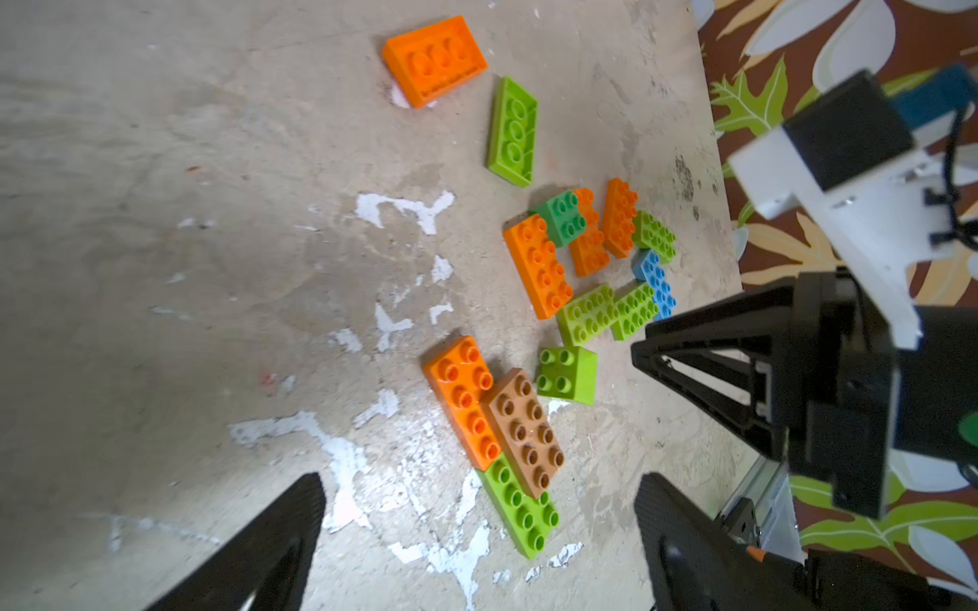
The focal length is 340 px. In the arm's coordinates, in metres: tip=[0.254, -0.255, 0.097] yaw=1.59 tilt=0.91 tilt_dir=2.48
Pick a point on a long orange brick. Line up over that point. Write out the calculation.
Long orange brick: pixel (456, 372)
Going straight down, the gripper lands at: (370, 443)
Gap right in the picture ~ 0.040 m
Gap up in the picture ~ 0.030 m
Picture right, in the arm's axes = (cos(yaw), sin(yaw)) = (cos(1.59), sin(1.59)) = (-0.019, 1.000)
Picture up, in the arm's axes = (-sin(yaw), cos(yaw)) = (-1.000, -0.019)
Move = gap right * picture right + gap up * picture up = 0.040 * (-0.019, 1.000) + 0.030 * (-1.000, -0.019) = (-0.031, 0.039) m
Target = tip + move = (0.254, -0.255) + (-0.031, 0.039) = (0.223, -0.216) m
Length of the move = sqrt((-0.031)**2 + 0.039**2) = 0.050 m
Lined up before moving (within 0.02 m)? 0.050 >= 0.02, so no
